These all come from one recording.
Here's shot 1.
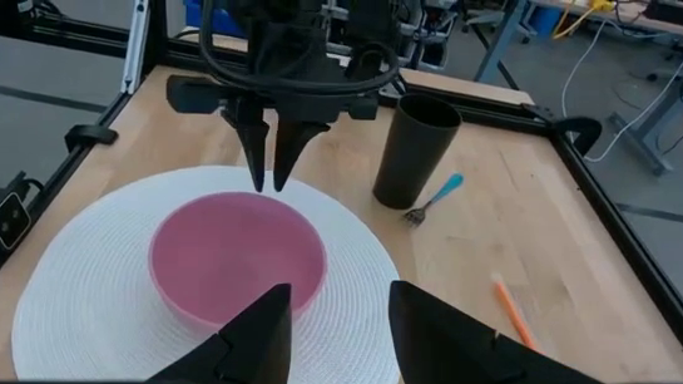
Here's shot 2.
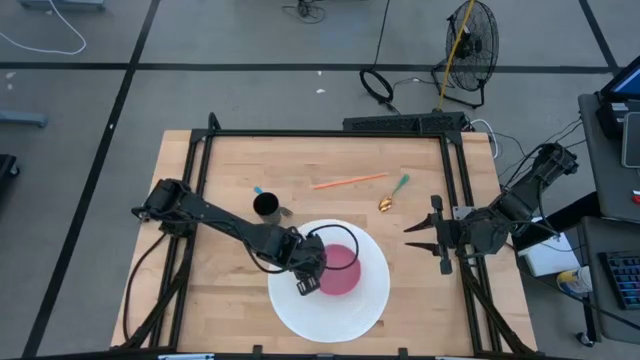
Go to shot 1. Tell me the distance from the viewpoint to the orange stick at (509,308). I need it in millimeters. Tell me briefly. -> Roughly 439 millimeters from the viewpoint.
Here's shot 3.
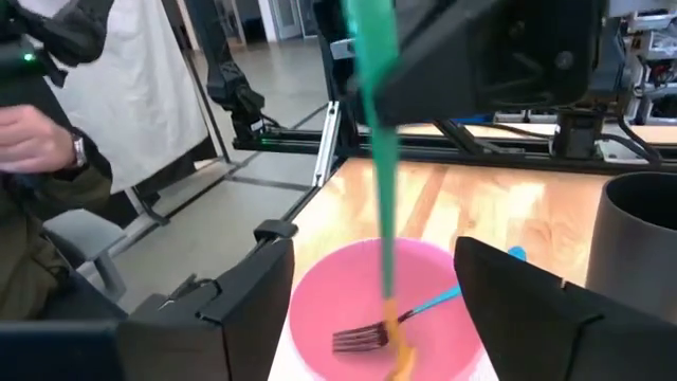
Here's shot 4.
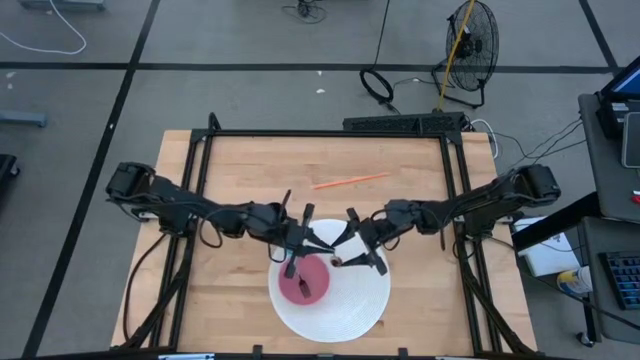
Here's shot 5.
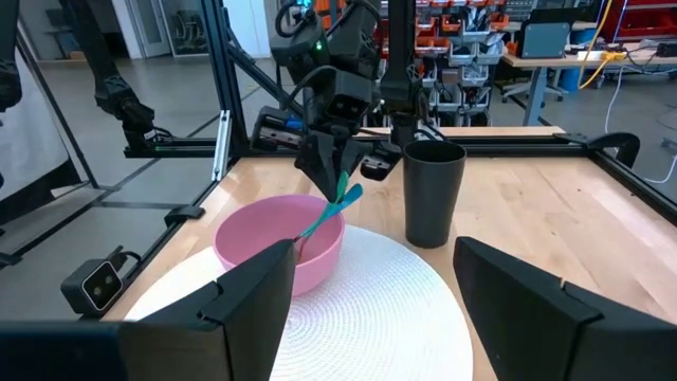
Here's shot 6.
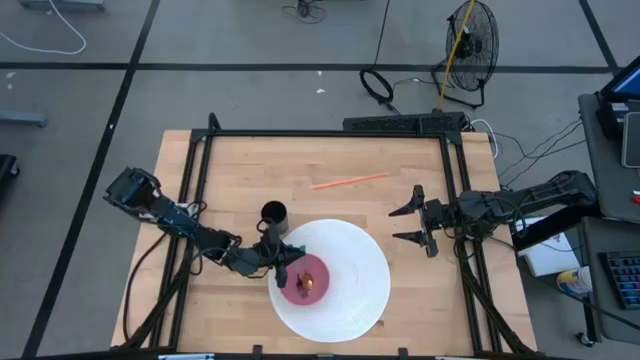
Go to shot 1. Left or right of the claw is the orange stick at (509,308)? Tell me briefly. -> Should be right.
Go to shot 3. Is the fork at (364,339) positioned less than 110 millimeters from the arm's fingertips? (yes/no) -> no
